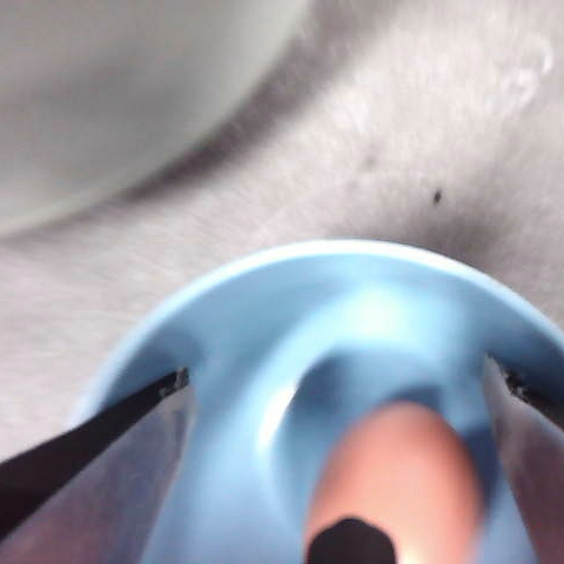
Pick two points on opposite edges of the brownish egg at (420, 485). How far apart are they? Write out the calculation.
Physical span: about 3.7 cm
Opposite edges: (324, 466), (481, 498)
Span in the image = sqrt((481 - 324)^2 + (498 - 466)^2) = 160 px
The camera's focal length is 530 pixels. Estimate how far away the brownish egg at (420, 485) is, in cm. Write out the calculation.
Distance = focal length * physical span / span in the image = 530 * 3.7 / 160 = 12.3 cm
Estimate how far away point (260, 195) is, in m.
0.172
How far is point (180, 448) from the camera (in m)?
0.119
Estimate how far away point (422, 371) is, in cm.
15.3
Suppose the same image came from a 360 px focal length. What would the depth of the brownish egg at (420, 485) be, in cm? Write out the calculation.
Distance = focal length * physical span / span in the image = 360 * 3.7 / 160 = 8.3 cm
